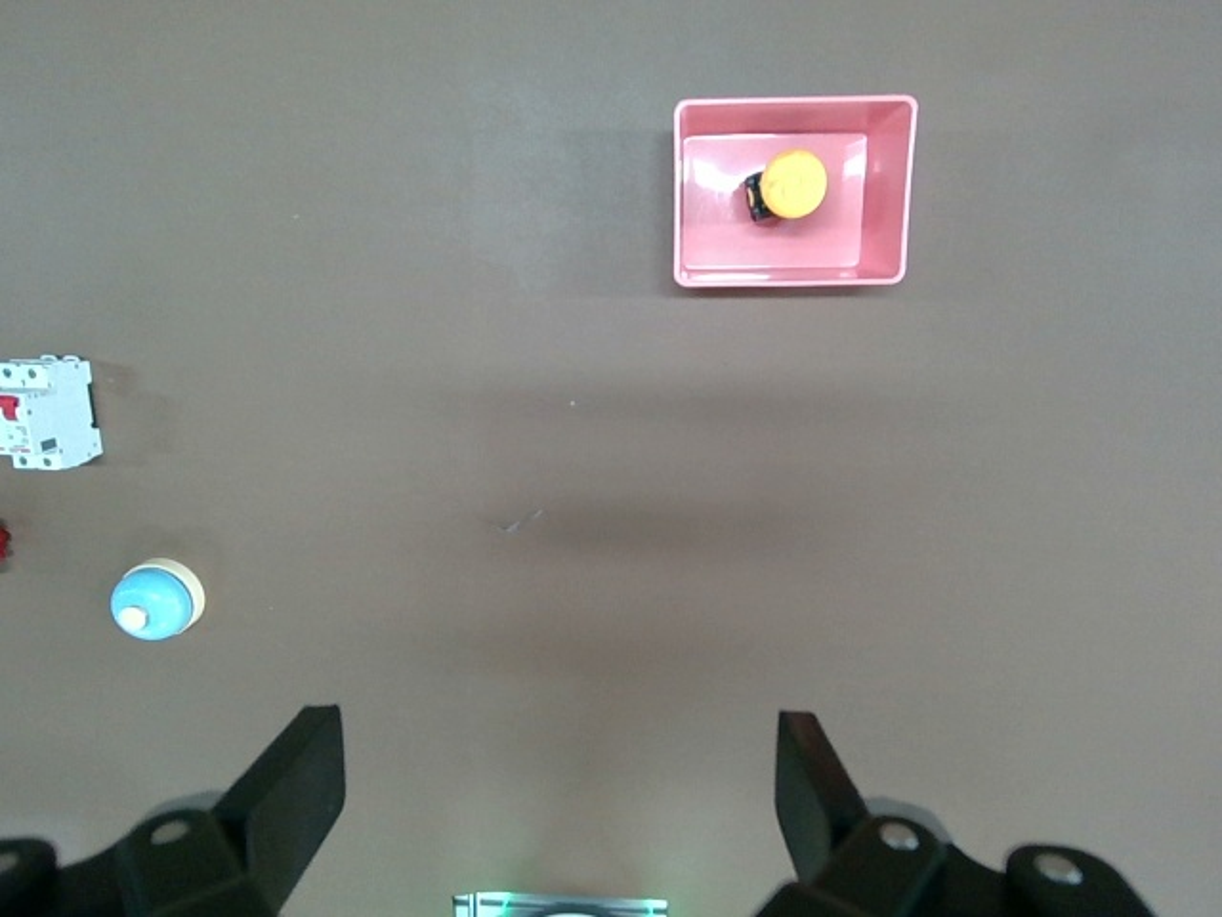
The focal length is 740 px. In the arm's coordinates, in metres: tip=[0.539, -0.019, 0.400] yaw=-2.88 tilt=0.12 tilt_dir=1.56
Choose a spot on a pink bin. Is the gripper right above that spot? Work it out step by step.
Pink bin: at (850, 243)
Spot straight below the gripper: (613, 417)
Offset right in the image ≈ 0.168 m
Offset up in the image ≈ 0.124 m
Image right, in the arm's axes = (cos(yaw), sin(yaw)) = (cos(-2.88), sin(-2.88)) = (-0.966, -0.259)
Image up, in the arm's axes = (-sin(yaw), cos(yaw)) = (0.259, -0.966)
Move = offset right × image right + offset up × image up = 0.168 × (-0.966, -0.259) + 0.124 × (0.259, -0.966) = (-0.130, -0.163) m
Target = tip + move = (0.539, -0.019) + (-0.130, -0.163) = (0.409, -0.182) m
Distance to move = √((-0.130)² + (-0.163)²) = 0.208 m
Lined up (within 0.02 m)? 0.208 ≥ 0.02, so no
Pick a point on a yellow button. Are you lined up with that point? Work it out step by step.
Yellow button: at (795, 176)
Spot straight below the gripper: (613, 417)
Offset right in the image ≈ 0.111 m
Offset up in the image ≈ 0.158 m
Image right, in the arm's axes = (cos(yaw), sin(yaw)) = (cos(-2.88), sin(-2.88)) = (-0.966, -0.259)
Image up, in the arm's axes = (-sin(yaw), cos(yaw)) = (0.259, -0.966)
Move = offset right × image right + offset up × image up = 0.111 × (-0.966, -0.259) + 0.158 × (0.259, -0.966) = (-0.066, -0.181) m
Target = tip + move = (0.539, -0.019) + (-0.066, -0.181) = (0.473, -0.200) m
Distance to move = √((-0.066)² + (-0.181)²) = 0.193 m
Lined up (within 0.02 m)? 0.193 ≥ 0.02, so no
